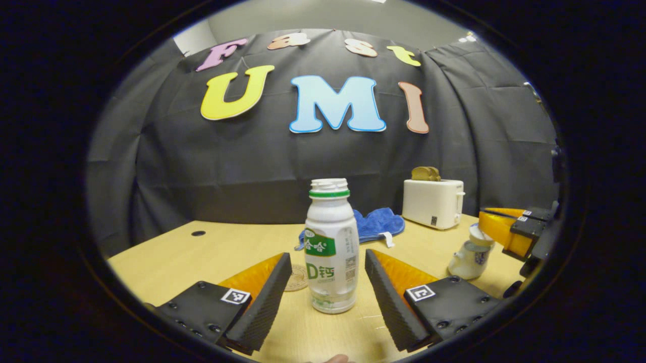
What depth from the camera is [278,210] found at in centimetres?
60.1

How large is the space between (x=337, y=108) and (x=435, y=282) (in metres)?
0.645

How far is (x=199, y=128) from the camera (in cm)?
51.8

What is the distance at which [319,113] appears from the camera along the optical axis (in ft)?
1.855

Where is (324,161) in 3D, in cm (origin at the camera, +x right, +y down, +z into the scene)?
(0.8, -9.5, 58.4)

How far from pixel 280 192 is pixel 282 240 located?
20.3 centimetres

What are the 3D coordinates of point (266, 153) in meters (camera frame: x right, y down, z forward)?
(-0.209, -0.133, 0.569)

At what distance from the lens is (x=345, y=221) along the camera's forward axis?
0.483 ft

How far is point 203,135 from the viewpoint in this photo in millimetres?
525

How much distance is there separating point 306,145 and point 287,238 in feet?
1.232

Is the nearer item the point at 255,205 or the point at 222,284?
the point at 222,284

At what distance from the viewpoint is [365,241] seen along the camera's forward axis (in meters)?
0.421

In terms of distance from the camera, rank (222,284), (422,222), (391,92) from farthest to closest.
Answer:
1. (391,92)
2. (422,222)
3. (222,284)

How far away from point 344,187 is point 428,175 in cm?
48.6

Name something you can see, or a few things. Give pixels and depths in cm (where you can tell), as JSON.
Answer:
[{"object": "water bottle", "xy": [331, 247]}, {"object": "coaster", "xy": [296, 278], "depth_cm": 27.1}, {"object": "bench", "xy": [166, 252]}]

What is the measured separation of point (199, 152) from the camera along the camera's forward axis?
0.530m

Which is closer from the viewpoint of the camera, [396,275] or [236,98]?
[396,275]

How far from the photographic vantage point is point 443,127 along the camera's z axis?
2.114 feet
